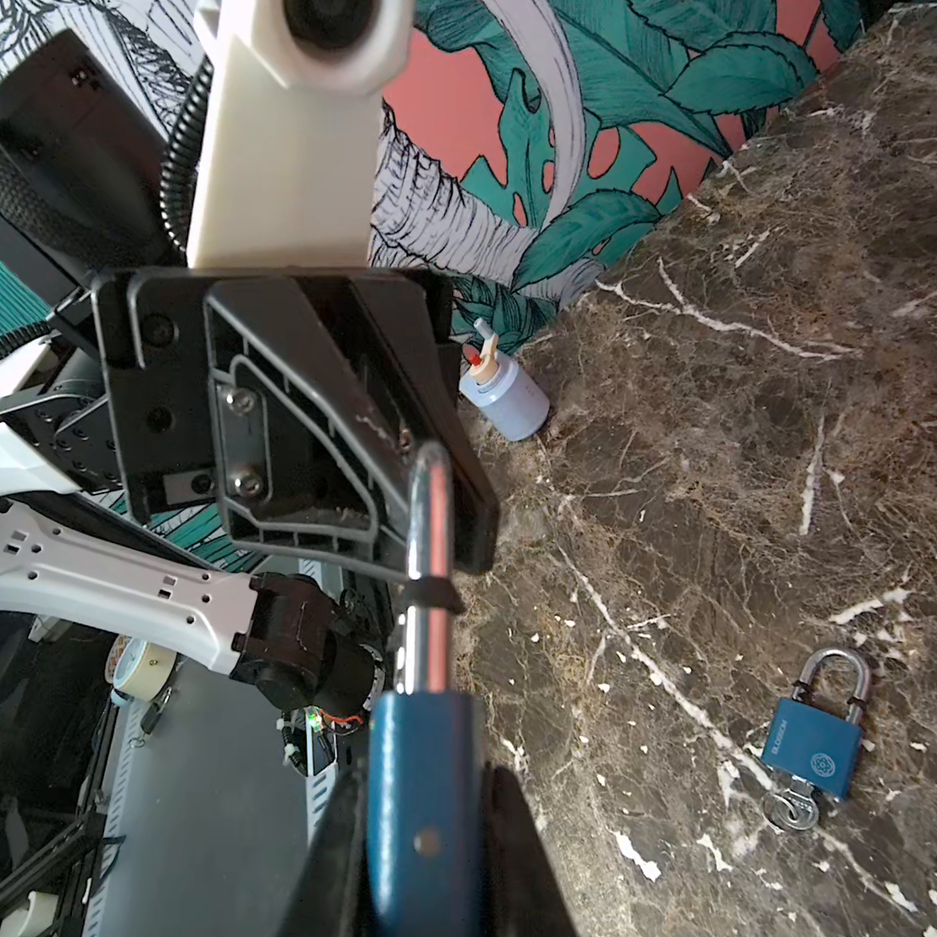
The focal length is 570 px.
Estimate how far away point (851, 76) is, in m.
0.533
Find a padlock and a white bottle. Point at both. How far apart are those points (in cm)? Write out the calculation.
Padlock: at (811, 745), depth: about 29.3 cm
White bottle: at (495, 382), depth: about 54.0 cm
Offset in the image plane: about 24.7 cm
Depth offset = 54.0 - 29.3 = 24.7 cm
Distance = sqrt(offset in the image plane^2 + depth offset^2) = sqrt(24.7^2 + 24.7^2) = 34.9 cm
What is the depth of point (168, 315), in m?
0.135
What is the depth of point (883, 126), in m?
0.480
